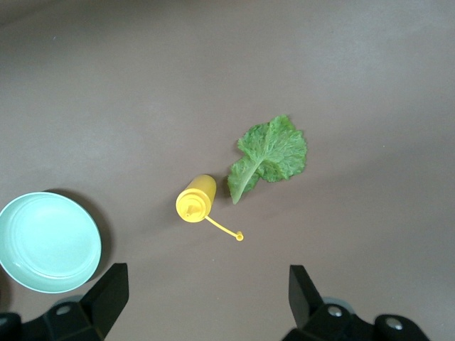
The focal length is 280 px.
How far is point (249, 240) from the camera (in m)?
0.526
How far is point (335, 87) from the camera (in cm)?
48.1
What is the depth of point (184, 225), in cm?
52.2
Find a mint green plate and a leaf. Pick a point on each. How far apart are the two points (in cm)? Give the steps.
Mint green plate: at (50, 236), depth ≈ 52.1 cm
Leaf: at (272, 145), depth ≈ 47.9 cm
Offset across the image ≈ 45.0 cm
Depth offset = 52.1 − 47.9 = 4.2 cm
Total distance = √(offset across the image² + depth offset²) = √(45.0² + 4.2²) = 45.2 cm
